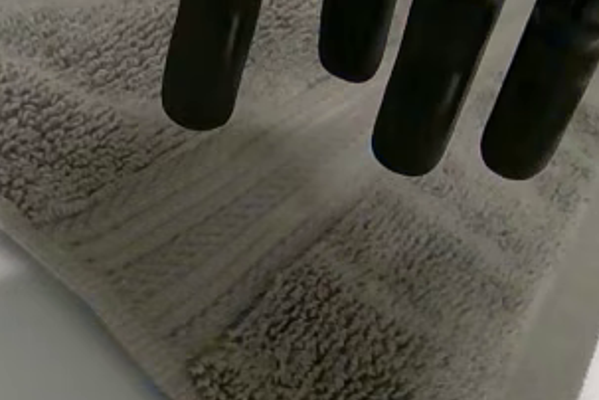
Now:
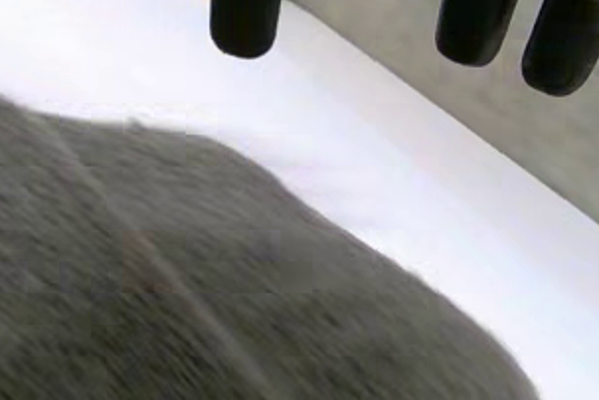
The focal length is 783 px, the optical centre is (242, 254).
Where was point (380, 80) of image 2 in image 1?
out of view
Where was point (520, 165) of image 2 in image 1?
out of view
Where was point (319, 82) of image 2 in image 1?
out of view
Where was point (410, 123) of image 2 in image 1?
out of view
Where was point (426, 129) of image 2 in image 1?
out of view
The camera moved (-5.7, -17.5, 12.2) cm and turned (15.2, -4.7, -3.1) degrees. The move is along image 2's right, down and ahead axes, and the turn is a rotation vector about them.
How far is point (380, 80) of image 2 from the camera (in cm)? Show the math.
In image 1: out of view, so can't triangulate
Depth by eye ≈ 72.9 cm
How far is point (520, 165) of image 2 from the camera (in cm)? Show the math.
In image 1: out of view, so can't triangulate
Depth by eye ≈ 67.6 cm
